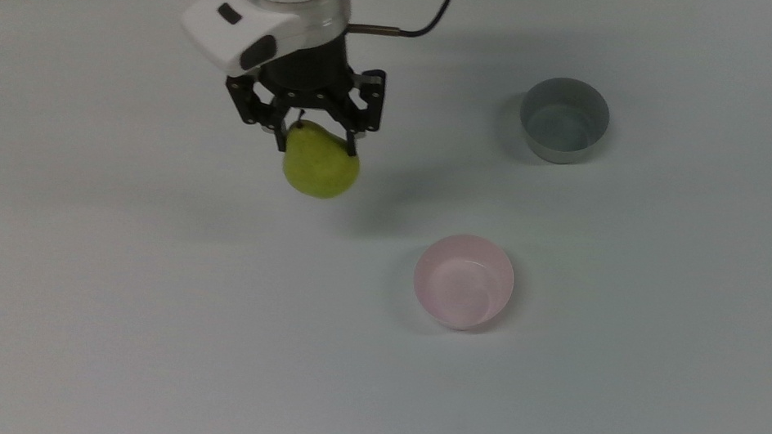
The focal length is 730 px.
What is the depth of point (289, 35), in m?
0.556
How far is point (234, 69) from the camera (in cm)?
54.5
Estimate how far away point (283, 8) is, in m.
0.540
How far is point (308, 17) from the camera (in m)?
0.553
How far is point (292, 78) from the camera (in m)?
0.614
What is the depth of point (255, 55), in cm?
55.1
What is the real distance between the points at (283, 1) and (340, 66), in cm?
10.1
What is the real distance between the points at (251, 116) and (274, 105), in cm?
2.7
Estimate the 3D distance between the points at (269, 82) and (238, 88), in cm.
3.0
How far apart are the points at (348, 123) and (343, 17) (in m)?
0.137
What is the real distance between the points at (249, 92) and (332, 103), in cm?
7.6
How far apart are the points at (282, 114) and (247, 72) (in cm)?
4.8
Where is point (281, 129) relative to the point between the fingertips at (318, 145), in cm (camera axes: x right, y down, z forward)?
-2.9, -1.2, -3.0
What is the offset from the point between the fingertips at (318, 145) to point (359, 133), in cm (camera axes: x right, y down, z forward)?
4.7, -0.8, -2.7
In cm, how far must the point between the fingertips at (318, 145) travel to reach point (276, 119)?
6.3
